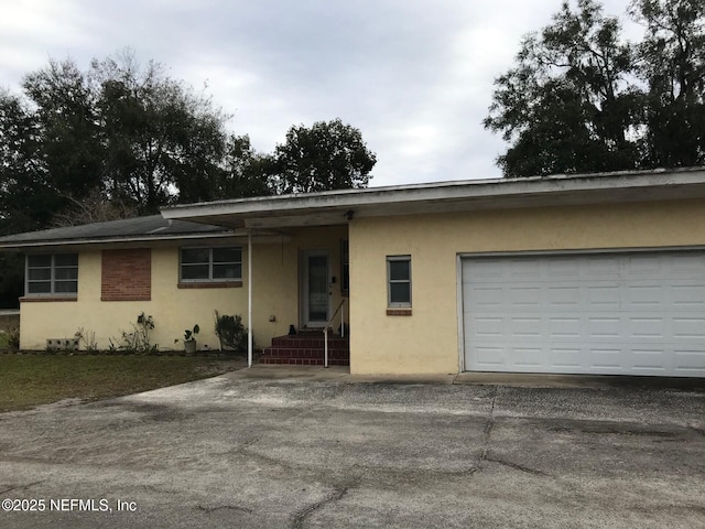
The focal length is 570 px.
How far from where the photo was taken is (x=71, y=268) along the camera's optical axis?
15758mm

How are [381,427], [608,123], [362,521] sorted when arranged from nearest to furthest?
[362,521]
[381,427]
[608,123]

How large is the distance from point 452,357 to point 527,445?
4.21 metres

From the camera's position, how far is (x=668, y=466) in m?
4.90

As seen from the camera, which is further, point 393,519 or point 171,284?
point 171,284

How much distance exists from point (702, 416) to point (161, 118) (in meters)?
38.3

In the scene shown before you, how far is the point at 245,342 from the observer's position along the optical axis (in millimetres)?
14180

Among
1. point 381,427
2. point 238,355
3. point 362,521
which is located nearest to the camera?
point 362,521

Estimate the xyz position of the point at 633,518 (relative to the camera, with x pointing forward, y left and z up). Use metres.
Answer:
(3.87, -1.91, -1.72)

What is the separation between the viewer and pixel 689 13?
79.4 ft

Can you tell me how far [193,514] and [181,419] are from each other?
3.24 metres

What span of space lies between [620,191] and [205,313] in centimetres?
1010

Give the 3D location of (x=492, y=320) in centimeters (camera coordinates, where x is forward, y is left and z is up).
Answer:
(982, -242, -96)

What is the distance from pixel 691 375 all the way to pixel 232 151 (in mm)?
36932

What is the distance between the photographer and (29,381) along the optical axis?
1072 centimetres

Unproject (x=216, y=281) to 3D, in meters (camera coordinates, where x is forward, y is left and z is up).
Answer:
(14.41, 3.44, -0.43)

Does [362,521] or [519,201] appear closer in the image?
[362,521]

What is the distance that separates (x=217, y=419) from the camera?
710cm

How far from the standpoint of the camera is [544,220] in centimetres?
947

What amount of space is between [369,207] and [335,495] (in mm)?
6160

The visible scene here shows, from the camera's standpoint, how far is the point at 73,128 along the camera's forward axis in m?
38.4

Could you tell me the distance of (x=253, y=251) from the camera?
14.1 m
